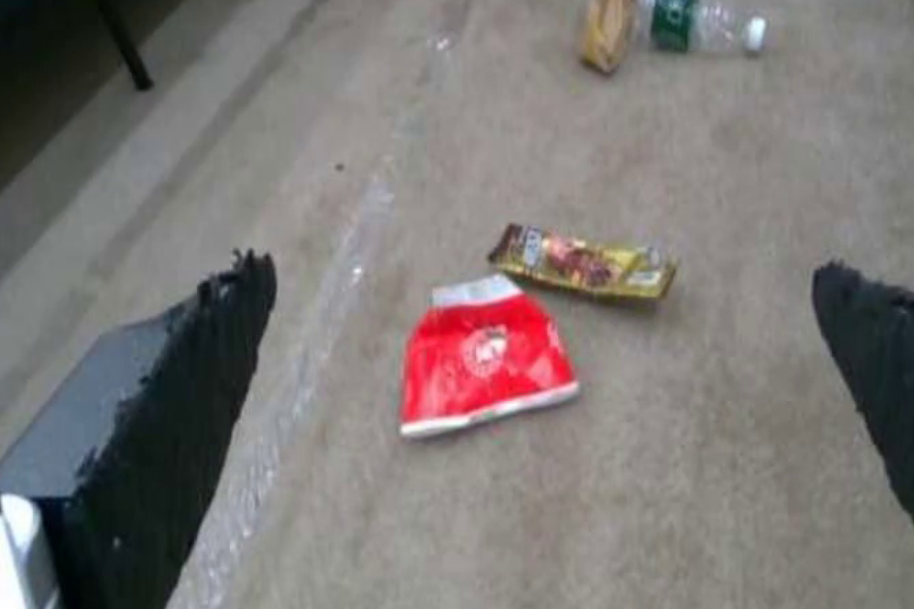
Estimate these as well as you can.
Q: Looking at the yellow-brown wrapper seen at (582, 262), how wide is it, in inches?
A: 2.3
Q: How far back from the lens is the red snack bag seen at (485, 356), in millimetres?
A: 631
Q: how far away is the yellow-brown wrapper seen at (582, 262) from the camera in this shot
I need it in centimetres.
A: 71.2
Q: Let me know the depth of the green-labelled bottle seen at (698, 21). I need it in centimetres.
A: 90.3
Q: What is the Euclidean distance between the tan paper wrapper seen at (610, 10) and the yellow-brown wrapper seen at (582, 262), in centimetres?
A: 36.4
